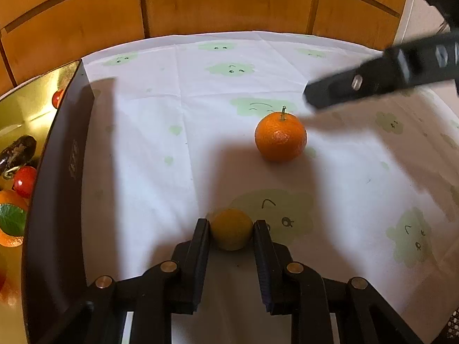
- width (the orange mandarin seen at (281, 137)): 3.8 cm
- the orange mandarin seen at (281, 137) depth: 14.6 cm
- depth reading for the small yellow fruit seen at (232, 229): 11.1 cm
